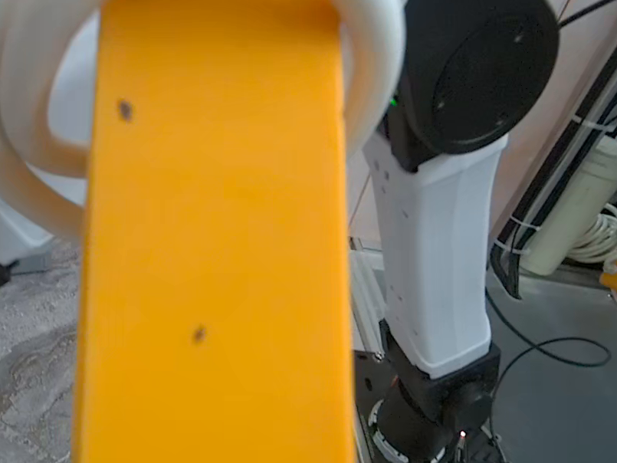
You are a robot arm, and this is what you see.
> Give me the range from the camera to the spot at (429, 107).
241 mm
> Is the camera closer to the spot at (499, 54) than to the spot at (123, 102)? Reply YES or NO.
NO
> I want to know how far the spot at (122, 40) is from the camera.
56 mm
> Figure out whether the spot at (595, 182) or the spot at (403, 150) is nearer the camera.
the spot at (403, 150)
